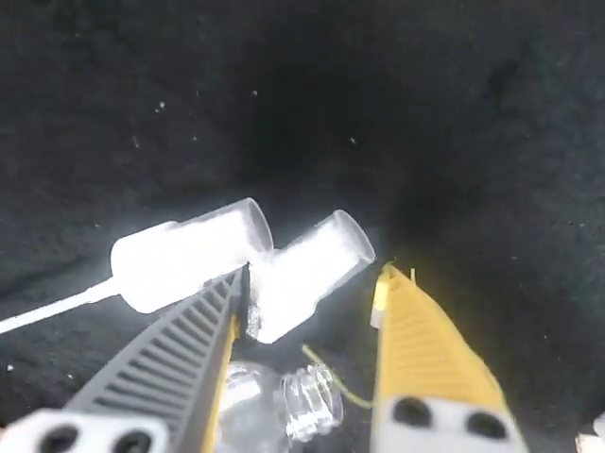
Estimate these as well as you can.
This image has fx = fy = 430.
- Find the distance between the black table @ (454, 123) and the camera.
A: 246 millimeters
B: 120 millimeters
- B: 120 millimeters
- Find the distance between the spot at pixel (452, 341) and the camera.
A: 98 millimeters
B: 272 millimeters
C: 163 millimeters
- A: 98 millimeters
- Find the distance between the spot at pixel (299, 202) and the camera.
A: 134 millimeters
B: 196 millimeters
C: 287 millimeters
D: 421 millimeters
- A: 134 millimeters
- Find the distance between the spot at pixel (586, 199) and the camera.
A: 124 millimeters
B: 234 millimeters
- A: 124 millimeters
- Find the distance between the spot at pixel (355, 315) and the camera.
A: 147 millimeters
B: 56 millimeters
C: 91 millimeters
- A: 147 millimeters
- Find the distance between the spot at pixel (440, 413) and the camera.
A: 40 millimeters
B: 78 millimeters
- B: 78 millimeters
